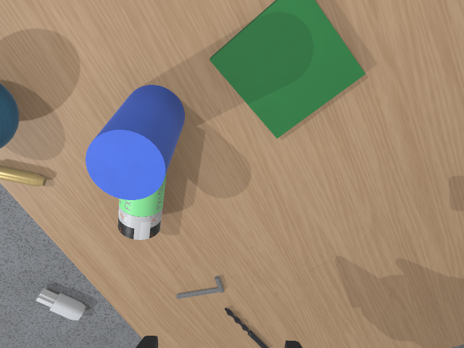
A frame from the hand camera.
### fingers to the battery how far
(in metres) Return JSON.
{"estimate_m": 0.16}

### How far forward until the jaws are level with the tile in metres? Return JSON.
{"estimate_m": 0.17}

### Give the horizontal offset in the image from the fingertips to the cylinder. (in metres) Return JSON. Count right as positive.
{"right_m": -0.05}

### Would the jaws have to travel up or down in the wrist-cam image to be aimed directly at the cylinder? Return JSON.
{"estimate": "up"}

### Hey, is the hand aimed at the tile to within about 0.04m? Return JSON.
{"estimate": false}

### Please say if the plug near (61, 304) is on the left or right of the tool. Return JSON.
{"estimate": "left"}

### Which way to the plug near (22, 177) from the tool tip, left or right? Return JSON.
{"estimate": "left"}

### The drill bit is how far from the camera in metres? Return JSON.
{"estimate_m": 0.39}

